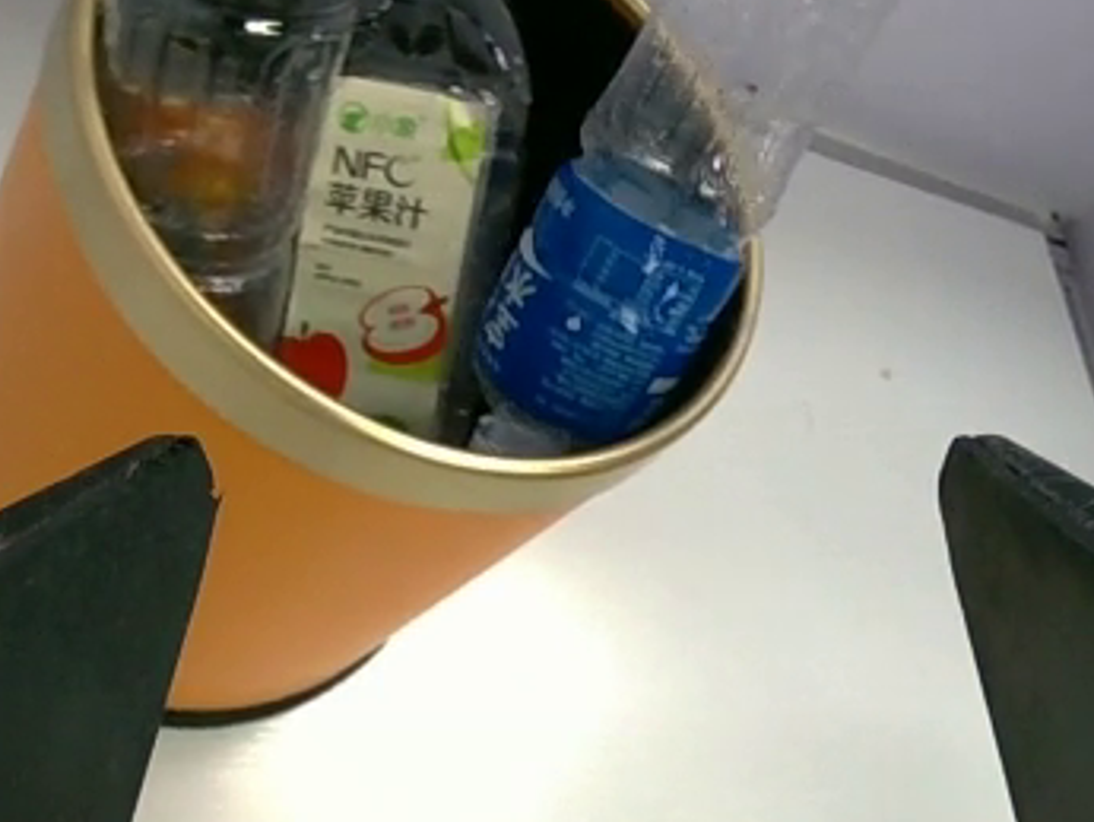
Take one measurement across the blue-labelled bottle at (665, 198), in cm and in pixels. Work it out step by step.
Actual size: about 5.9 cm
Edge pixels: (582, 154), (747, 241)
Size in pixels = sqrt((747 - 582)^2 + (241 - 154)^2) = 187 px
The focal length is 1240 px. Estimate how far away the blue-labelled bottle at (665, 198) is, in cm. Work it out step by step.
Distance from the camera = focal length * actual size / size in pixels = 1240 * 5.9 / 187 = 39.1 cm
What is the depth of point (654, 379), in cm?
38.0
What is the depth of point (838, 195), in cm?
90.6
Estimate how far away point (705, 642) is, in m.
0.654
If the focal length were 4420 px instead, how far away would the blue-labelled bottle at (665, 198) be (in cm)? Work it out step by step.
Distance from the camera = focal length * actual size / size in pixels = 4420 * 5.9 / 187 = 139.5 cm
